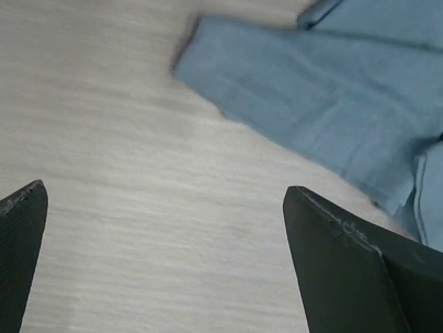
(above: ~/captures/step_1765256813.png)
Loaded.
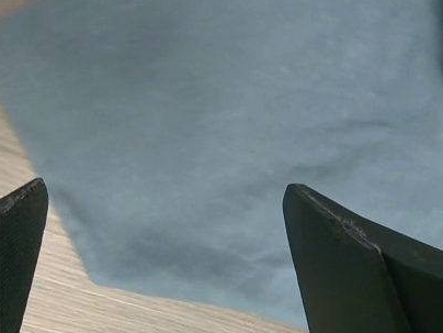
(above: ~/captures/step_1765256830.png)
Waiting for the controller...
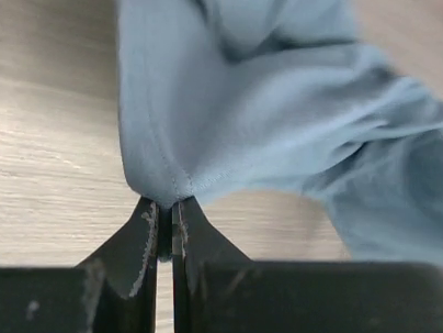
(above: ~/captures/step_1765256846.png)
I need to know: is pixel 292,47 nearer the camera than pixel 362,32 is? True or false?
true

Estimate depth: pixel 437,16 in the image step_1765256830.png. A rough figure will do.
It's roughly 26 cm from the lens.

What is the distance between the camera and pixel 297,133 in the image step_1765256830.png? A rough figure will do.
I'd estimate 25 cm.

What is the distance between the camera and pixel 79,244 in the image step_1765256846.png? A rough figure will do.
About 34 cm.

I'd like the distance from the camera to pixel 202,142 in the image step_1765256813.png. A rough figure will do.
It's about 32 cm away.

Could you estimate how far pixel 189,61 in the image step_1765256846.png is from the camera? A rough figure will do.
That's 31 cm.

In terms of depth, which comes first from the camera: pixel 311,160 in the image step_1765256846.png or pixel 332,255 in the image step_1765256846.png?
Pixel 311,160 in the image step_1765256846.png, by the look of it.

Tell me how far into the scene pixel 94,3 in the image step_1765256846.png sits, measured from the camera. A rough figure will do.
29 cm from the camera.

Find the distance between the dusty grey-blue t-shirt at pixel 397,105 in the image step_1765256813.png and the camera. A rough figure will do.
The depth is 35 cm.

